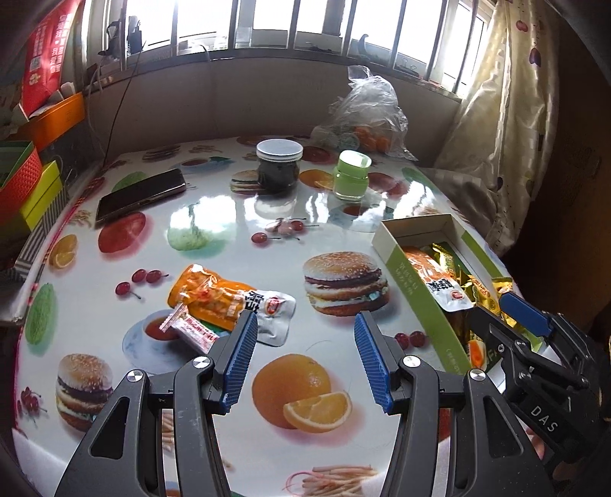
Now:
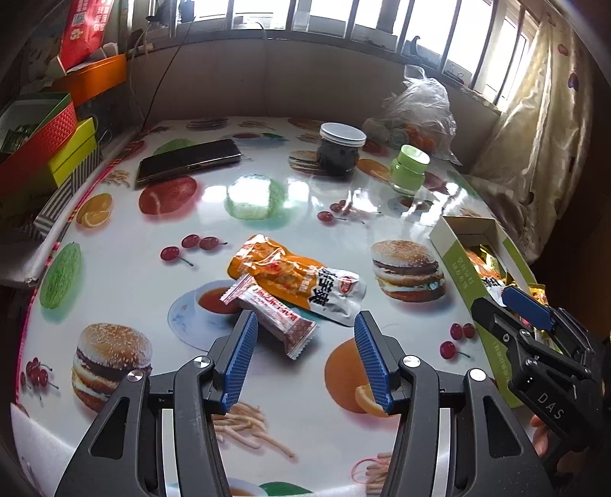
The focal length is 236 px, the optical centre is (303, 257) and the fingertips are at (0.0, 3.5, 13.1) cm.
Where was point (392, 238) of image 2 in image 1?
[329, 251]
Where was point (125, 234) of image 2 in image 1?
[88, 273]
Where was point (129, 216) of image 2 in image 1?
[90, 256]
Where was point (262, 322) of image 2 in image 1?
[193, 345]
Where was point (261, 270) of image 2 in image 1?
[194, 299]
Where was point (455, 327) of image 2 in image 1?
[400, 336]
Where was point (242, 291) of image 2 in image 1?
[175, 320]
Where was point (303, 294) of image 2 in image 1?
[231, 319]
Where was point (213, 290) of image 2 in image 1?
[156, 320]
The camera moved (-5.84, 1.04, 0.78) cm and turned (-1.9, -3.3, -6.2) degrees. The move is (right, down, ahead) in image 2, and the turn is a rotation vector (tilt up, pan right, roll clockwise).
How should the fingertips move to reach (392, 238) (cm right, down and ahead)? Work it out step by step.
In image 1: (329, 251)
Lens distortion: too large to triangulate
Depth ~ 26.6 cm
Right of the camera ~ 10.5 cm
Down from the camera ~ -2.2 cm
From the fingertips = (right, down, depth) - fingertips = (10.5, -2.2, 26.6) - (0.0, 3.5, 13.1) = (10.5, -5.7, 13.5) cm
Between the fingers? no
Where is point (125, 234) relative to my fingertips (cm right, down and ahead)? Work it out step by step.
In image 1: (88, 273)
Lens distortion: too large to triangulate
Depth ~ 21.1 cm
Right of the camera ~ -20.3 cm
Down from the camera ~ -2.6 cm
From the fingertips = (right, down, depth) - fingertips = (-20.3, -2.6, 21.1) - (0.0, 3.5, 13.1) = (-20.3, -6.1, 8.0) cm
Between the fingers? no
